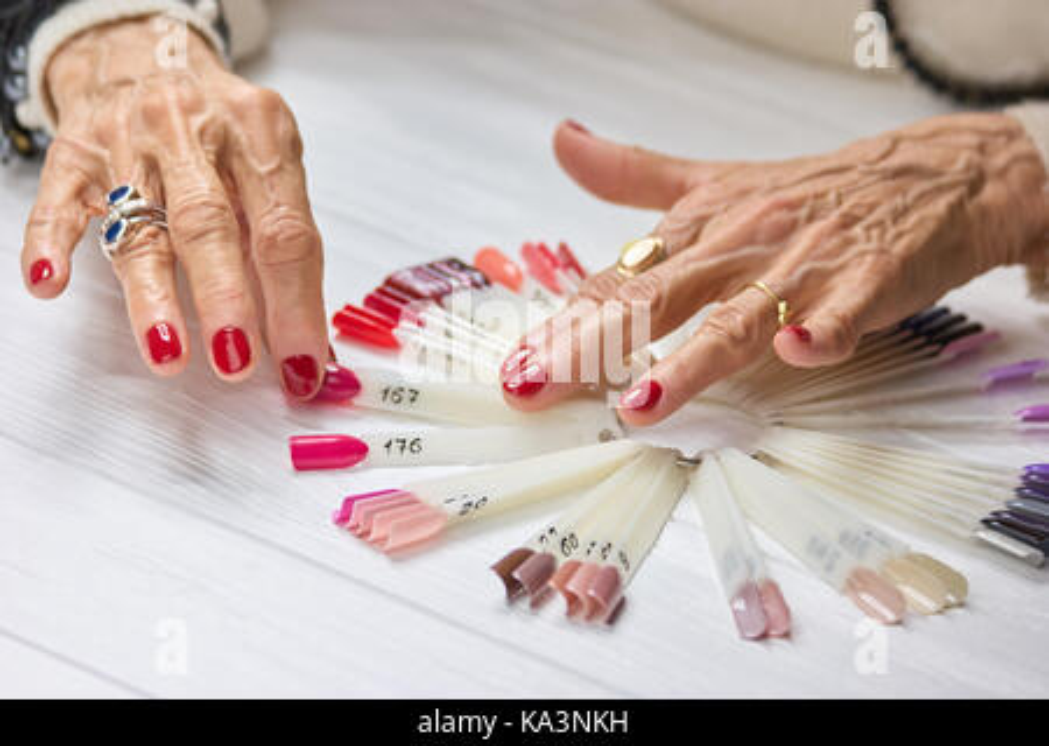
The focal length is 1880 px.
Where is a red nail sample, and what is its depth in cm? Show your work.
Pixel: (327, 451)
Edges: (292, 453), (367, 451)
Size in pixels = √((367 - 292)² + (453 - 451)²) = 75 px
Actual size ≈ 2.4 cm
Depth = focal length · actual size / size in pixels = 1880 · 2.4 / 75 = 60.2 cm
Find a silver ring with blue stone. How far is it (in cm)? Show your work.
Pixel: (127, 217)
Edges: (99, 245), (148, 201)
Size in pixels = √((148 - 99)² + (245 - 201)²) = 66 px
Actual size ≈ 2.2 cm
Depth = focal length · actual size / size in pixels = 1880 · 2.2 / 66 = 62.7 cm
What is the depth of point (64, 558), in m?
0.56
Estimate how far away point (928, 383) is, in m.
0.68
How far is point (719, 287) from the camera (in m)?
0.67
